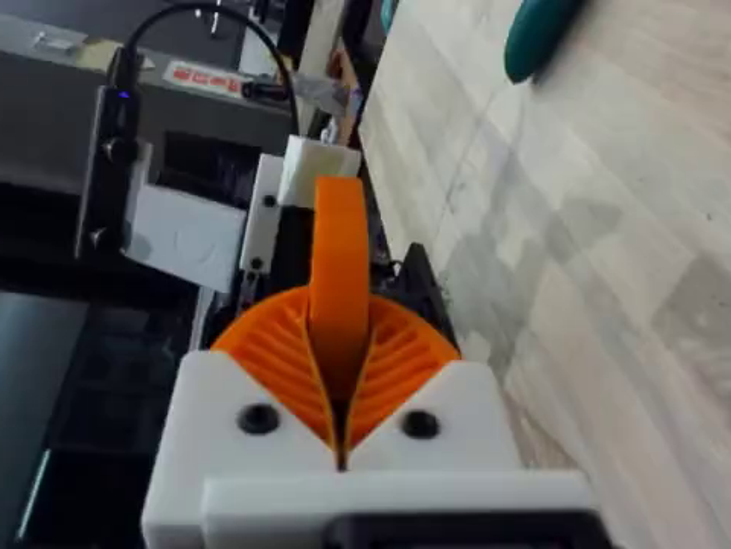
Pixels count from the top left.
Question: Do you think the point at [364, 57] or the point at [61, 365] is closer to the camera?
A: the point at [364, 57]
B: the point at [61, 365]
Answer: A

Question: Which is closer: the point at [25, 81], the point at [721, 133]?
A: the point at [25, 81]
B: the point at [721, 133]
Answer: B

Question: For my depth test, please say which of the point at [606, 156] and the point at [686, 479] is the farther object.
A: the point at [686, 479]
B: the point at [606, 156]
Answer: B

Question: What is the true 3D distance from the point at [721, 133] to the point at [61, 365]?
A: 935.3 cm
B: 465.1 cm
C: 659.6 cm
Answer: B

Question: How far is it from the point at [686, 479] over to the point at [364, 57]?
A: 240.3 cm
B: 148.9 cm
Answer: B

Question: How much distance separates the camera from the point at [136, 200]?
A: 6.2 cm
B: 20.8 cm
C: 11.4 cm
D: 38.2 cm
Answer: D

